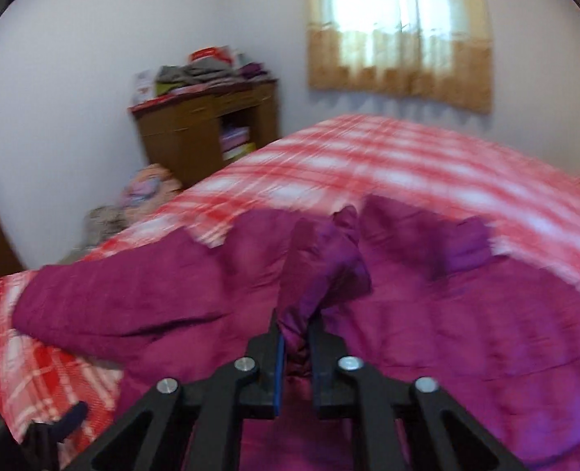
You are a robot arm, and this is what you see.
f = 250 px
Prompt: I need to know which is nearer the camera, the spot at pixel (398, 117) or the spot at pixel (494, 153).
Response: The spot at pixel (494, 153)

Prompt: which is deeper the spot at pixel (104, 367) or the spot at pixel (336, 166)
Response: The spot at pixel (336, 166)

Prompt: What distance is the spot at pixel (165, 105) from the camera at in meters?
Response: 1.36 m

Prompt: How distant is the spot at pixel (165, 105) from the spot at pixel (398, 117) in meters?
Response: 1.81 m

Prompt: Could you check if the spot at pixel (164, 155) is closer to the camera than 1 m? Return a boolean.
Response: False

